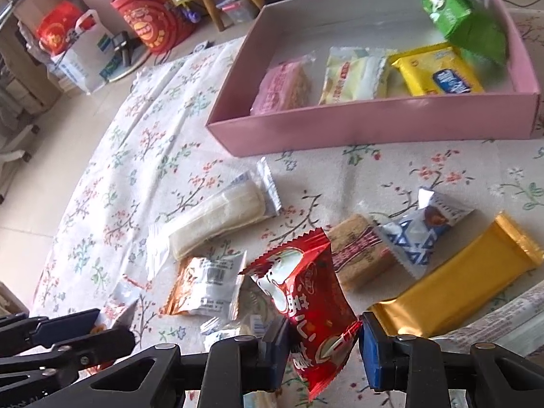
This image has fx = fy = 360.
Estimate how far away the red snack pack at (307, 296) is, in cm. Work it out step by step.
Physical size ≈ 5.4 cm
Opposite edges: (280, 245), (343, 365)
Size in the image = √((343 − 280)² + (365 − 245)²) = 136 px
Distance from the camera = focal length × physical size / size in the image = 360 × 5.4 / 136 = 14.3 cm
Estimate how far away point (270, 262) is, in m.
0.15
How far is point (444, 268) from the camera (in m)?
0.20
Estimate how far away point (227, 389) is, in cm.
6.9
